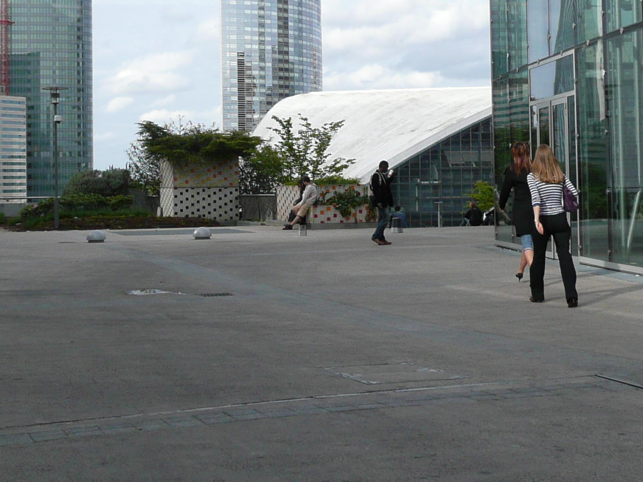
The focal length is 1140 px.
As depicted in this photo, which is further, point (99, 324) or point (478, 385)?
point (99, 324)

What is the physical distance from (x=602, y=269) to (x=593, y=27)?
3.55 meters

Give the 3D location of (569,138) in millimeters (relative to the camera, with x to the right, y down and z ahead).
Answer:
(3944, -1634, 18069)

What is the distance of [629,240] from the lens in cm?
1564

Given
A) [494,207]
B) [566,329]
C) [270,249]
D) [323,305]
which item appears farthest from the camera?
[494,207]

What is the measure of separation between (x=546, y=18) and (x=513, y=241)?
4665 mm

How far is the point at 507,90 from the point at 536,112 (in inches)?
97.8

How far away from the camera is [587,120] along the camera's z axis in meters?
17.1

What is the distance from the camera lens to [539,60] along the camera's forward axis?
63.7 ft

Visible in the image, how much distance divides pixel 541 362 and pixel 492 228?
77.8 feet

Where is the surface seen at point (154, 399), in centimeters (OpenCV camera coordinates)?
(-96, 91, 671)

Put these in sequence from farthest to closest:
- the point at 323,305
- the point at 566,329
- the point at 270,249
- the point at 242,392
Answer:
the point at 270,249
the point at 323,305
the point at 566,329
the point at 242,392

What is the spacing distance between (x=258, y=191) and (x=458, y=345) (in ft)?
103

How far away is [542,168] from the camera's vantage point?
11.9 metres

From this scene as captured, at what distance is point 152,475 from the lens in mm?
4965

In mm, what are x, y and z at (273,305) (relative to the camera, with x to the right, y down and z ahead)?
(-498, 667, 12102)

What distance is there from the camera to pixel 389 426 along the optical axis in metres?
5.86

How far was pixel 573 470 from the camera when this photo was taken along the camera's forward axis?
494 cm

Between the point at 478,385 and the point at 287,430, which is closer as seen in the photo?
the point at 287,430

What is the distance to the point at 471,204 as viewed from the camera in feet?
117

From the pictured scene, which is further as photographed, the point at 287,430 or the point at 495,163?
the point at 495,163

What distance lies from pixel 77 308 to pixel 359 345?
4.14 m

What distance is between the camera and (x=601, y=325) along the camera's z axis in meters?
9.94
